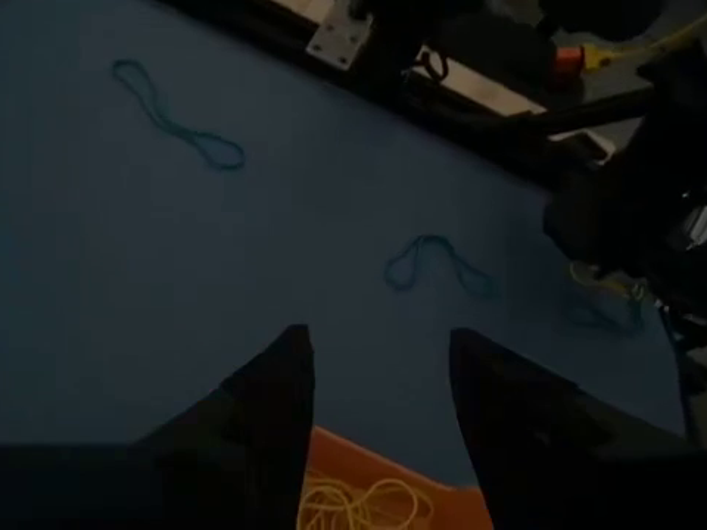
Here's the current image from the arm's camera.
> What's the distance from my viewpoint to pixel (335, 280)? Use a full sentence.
The camera sees pixel (335, 280) at a depth of 36.7cm.
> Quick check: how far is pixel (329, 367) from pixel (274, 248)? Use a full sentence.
The straight-line distance between pixel (329, 367) and pixel (274, 248) is 10.2cm.
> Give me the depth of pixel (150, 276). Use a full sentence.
The distance from the camera to pixel (150, 276) is 31.3cm.
